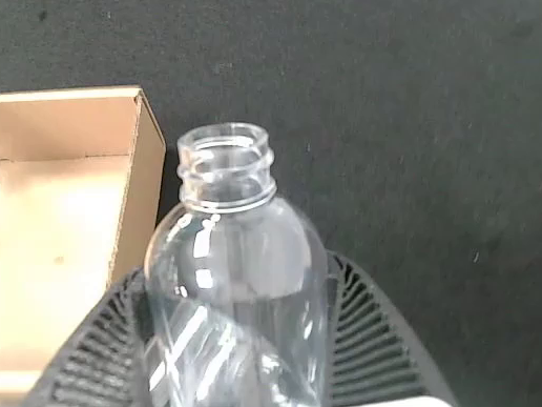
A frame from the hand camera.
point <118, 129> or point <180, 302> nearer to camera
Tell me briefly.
Pretty sure it's point <180, 302>.
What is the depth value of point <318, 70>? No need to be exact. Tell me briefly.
30 cm.
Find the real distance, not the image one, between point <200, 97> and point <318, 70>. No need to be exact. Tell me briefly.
It's about 8 cm.
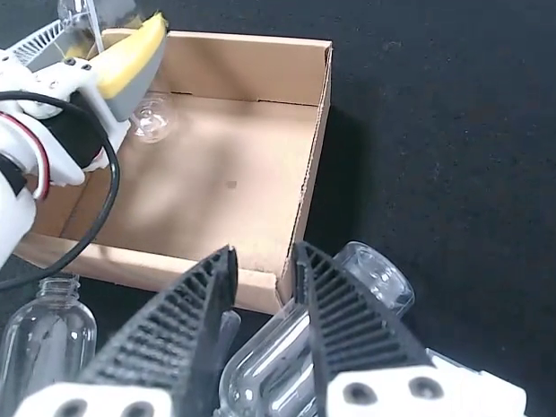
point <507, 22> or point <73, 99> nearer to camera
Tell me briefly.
Pretty sure it's point <73, 99>.
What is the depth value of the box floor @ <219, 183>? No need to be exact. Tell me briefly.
26 cm.
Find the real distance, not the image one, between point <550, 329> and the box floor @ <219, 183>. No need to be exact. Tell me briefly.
It's about 19 cm.
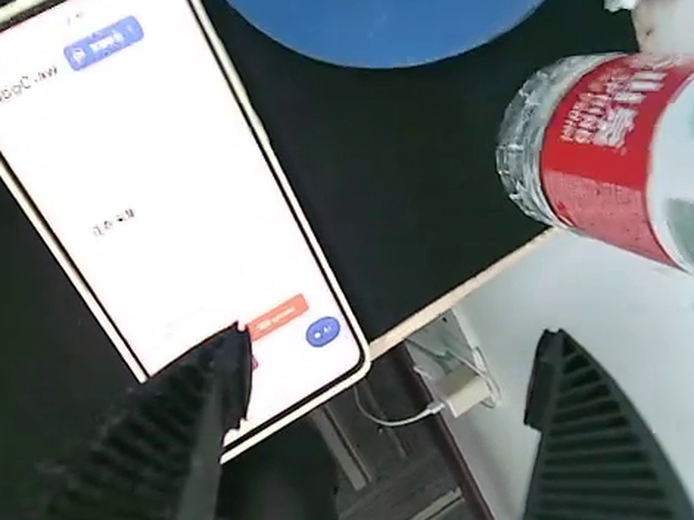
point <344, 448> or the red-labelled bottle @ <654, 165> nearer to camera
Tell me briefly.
Pretty sure it's the red-labelled bottle @ <654, 165>.
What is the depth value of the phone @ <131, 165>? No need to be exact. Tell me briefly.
21 cm.
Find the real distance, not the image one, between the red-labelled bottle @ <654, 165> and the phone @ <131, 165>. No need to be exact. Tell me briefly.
It's about 15 cm.
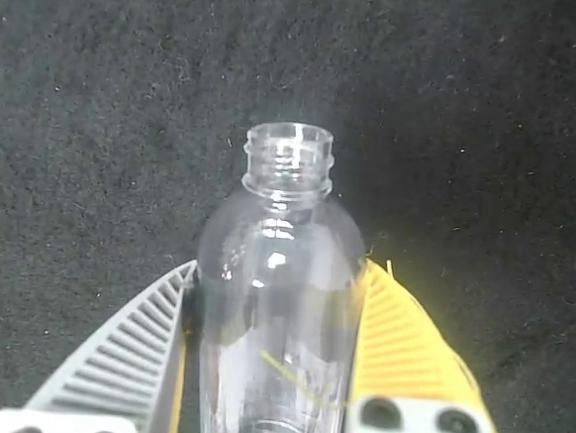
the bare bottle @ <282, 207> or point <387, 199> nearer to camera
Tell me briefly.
Pretty sure it's the bare bottle @ <282, 207>.
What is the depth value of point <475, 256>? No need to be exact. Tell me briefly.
17 cm.
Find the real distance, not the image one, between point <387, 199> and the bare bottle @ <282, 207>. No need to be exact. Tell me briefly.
It's about 7 cm.
